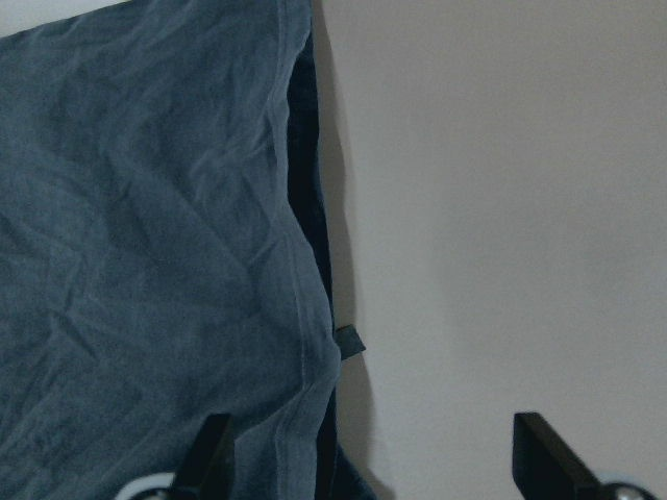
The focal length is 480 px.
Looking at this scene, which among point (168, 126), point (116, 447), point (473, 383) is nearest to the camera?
point (473, 383)

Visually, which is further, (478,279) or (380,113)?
(380,113)

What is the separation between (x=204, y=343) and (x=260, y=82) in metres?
0.158

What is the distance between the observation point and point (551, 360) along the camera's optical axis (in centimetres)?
23.1

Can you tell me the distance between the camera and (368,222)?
27.6 cm

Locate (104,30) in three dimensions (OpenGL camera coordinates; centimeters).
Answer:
(-15.5, 14.7, -32.5)

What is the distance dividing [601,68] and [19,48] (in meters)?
0.382

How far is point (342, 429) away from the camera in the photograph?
24.7 cm

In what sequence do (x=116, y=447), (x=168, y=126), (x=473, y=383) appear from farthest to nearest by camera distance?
(x=168, y=126) > (x=116, y=447) > (x=473, y=383)

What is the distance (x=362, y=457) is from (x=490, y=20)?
263 millimetres

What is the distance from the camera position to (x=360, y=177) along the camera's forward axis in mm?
286

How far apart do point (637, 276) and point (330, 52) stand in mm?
222

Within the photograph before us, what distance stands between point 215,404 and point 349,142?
0.560 ft

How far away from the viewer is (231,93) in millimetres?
297

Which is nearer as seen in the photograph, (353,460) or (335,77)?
(353,460)

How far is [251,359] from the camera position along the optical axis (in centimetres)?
26.3

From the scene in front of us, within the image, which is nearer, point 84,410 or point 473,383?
point 473,383

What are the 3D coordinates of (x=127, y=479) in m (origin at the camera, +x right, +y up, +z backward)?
(-0.114, -0.128, -0.265)

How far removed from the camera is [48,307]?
12.00 inches

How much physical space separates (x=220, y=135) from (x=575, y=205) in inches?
8.07

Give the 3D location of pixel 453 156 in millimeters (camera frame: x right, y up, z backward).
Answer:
(68, 52, -275)

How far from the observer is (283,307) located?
266 mm

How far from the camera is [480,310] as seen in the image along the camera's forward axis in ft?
0.809
